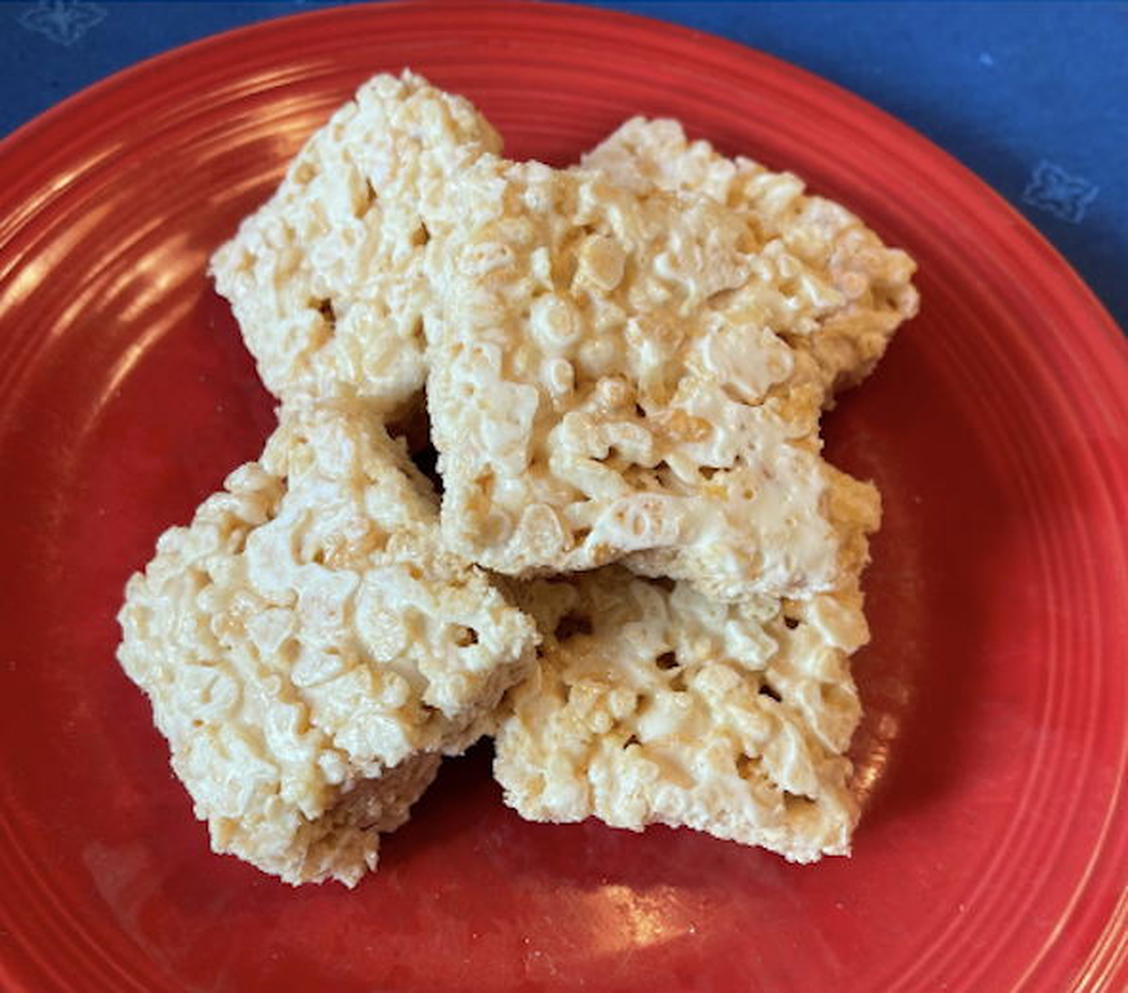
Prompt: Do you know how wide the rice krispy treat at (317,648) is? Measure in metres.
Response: Around 0.068 m.

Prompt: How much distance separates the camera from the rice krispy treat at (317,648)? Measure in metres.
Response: Around 0.267 m.

